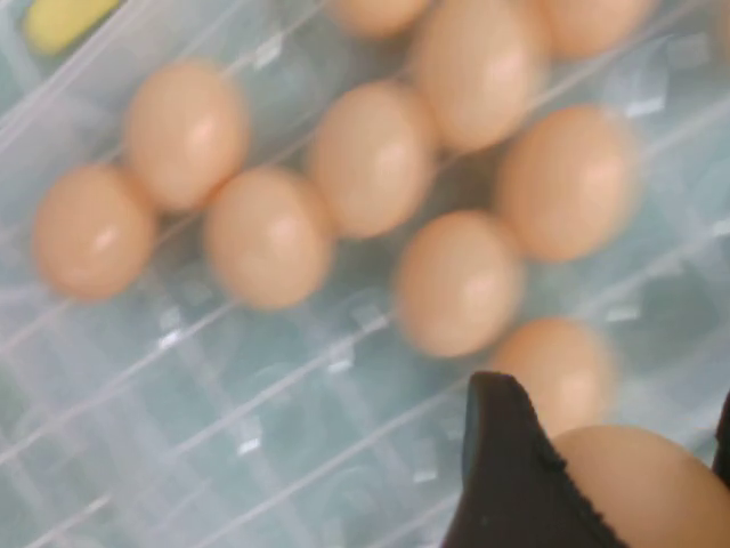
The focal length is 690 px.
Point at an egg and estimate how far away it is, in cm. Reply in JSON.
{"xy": [186, 125], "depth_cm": 25.3}
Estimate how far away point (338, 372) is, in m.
0.28
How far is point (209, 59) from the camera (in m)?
0.29
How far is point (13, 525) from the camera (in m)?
0.32
